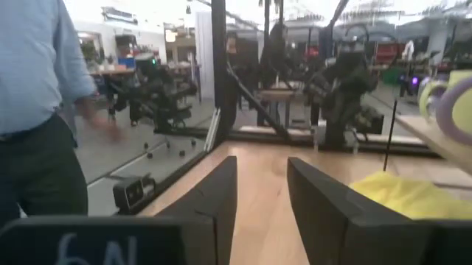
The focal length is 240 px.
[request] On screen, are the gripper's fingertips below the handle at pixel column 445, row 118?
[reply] yes
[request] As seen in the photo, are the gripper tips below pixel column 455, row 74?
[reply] yes
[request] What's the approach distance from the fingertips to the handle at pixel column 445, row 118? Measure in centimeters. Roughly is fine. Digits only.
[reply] 16
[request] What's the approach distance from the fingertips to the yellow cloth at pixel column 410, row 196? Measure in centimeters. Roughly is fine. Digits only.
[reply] 26
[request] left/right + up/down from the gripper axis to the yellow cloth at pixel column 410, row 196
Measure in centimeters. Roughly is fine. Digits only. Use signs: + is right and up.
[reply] [29, -19]
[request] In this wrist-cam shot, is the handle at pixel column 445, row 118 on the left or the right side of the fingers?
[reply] right
